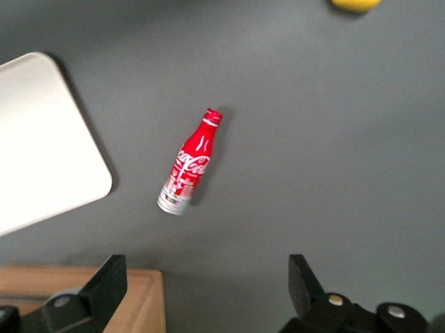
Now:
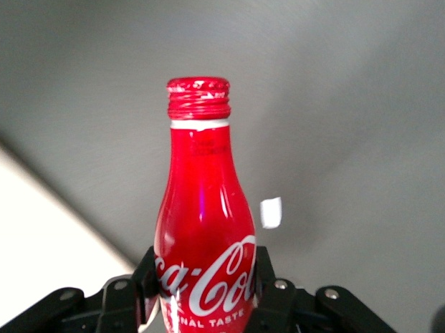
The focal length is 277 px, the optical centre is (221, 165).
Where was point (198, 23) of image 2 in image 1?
[180, 50]
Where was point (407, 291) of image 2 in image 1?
[244, 232]
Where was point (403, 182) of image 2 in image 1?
[259, 171]
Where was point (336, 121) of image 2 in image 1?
[234, 126]
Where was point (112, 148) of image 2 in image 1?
[112, 97]
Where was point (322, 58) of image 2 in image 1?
[236, 92]
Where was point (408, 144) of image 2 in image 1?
[267, 152]
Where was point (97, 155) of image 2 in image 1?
[101, 98]
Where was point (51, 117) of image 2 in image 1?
[83, 67]
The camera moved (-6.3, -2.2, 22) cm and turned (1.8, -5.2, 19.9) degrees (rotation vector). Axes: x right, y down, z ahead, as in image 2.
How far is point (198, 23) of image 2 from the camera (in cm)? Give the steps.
In image 1: (180, 50)
Lens distortion: small
Without the rotation = (180, 50) rotated by (-1.8, 5.2, -19.9) degrees = (171, 77)
Shift in y = 77 - 23 = 54 px
Pixels from centre = 77 - 165 = -88 px
Depth = (focal length · move down - pixels from centre · move ahead) / shift = (277 · (-2.2) - (-88) · 22) / 54 = (-609.4 - (-1936)) / 54 = 1326.6 / 54 = 24.6 cm
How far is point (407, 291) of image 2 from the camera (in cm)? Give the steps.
In image 1: (244, 232)
Lens distortion: small
Without the rotation = (244, 232) rotated by (-1.8, 5.2, -19.9) degrees = (293, 226)
Shift in x = 293 - 407 = -114 px
Pixels from centre = 293 - 221 = 72 px
Depth = (focal length · move right - pixels from centre · move ahead) / shift = (277 · (-6.3) - 72 · 22) / (-114) = (-1745.1 - 1584) / (-114) = -3329.1 / (-114) = 29.2 cm
